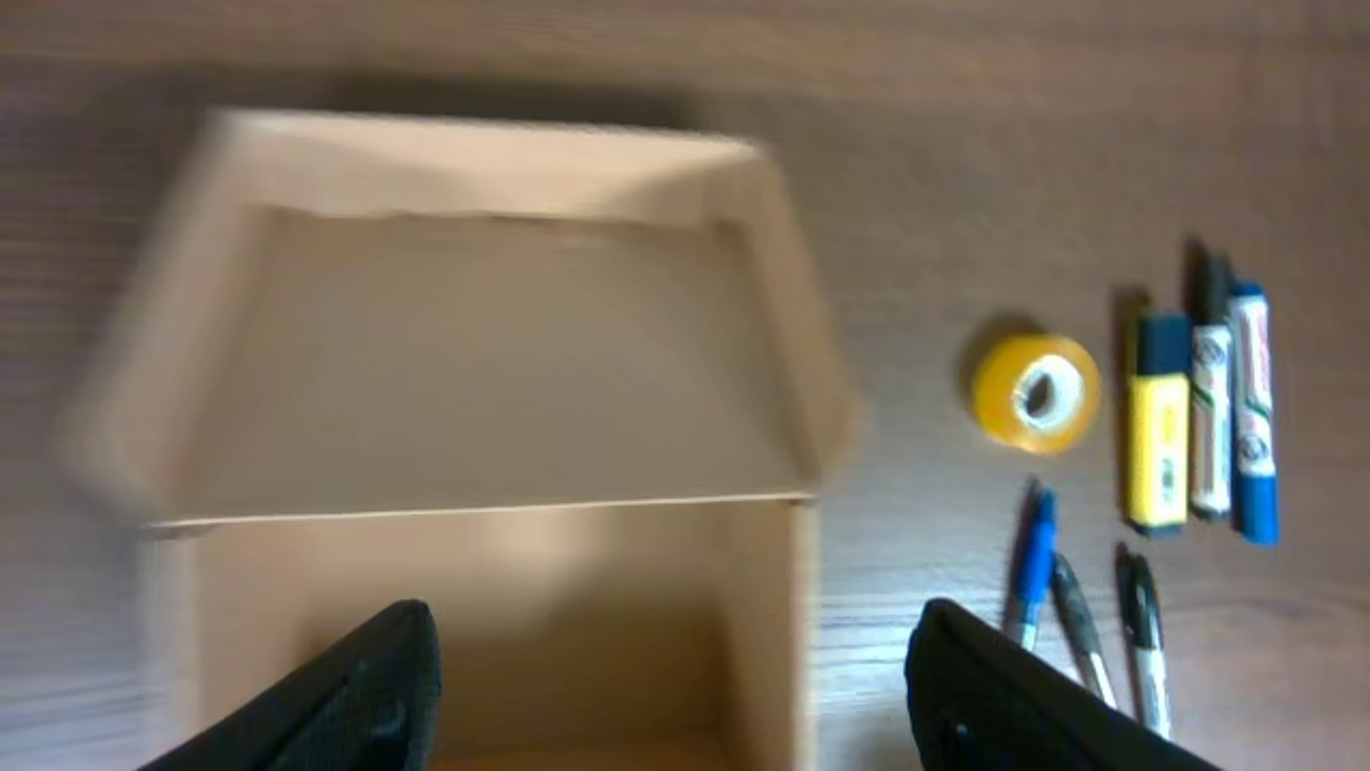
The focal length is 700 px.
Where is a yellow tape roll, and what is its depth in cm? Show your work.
Pixel: (1034, 388)
Edges: (972, 394), (1099, 394)
Size in pixels = 1099 - 972 = 127 px
True size ~ 6.1 cm
Distance = focal length * true size / size in pixels = 700 * 6.1 / 127 = 33.6 cm
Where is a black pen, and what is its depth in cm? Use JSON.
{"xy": [1073, 609], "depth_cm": 35.8}
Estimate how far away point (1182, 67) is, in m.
0.355
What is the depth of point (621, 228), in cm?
29.7
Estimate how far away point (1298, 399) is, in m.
0.383
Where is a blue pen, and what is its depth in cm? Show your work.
Pixel: (1257, 506)
Edges: (1246, 283), (1258, 542)
Size in pixels = sqrt((1258 - 1246)**2 + (542 - 283)**2) = 259 px
True size ~ 13.8 cm
Distance = focal length * true size / size in pixels = 700 * 13.8 / 259 = 37.3 cm
